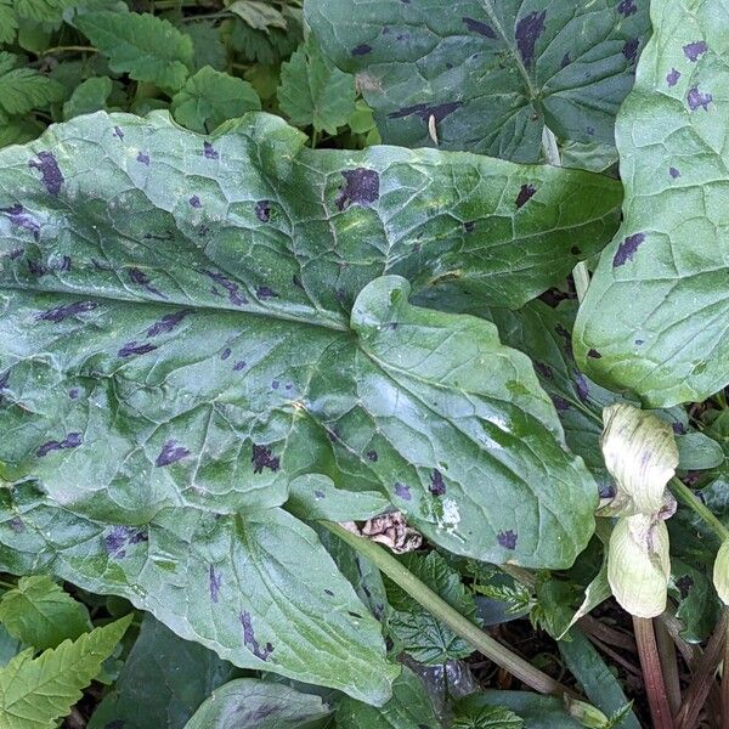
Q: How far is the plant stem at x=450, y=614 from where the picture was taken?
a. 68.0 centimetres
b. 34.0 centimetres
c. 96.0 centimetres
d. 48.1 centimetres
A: d
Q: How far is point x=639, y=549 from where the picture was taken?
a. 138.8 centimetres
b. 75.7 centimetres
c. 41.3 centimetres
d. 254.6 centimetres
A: c
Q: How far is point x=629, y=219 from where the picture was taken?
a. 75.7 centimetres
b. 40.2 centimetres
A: b
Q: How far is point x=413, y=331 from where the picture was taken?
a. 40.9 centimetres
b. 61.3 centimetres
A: a
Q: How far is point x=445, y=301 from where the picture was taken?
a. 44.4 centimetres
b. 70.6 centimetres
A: a
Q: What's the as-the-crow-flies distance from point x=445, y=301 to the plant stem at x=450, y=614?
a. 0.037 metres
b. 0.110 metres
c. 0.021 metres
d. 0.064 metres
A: b
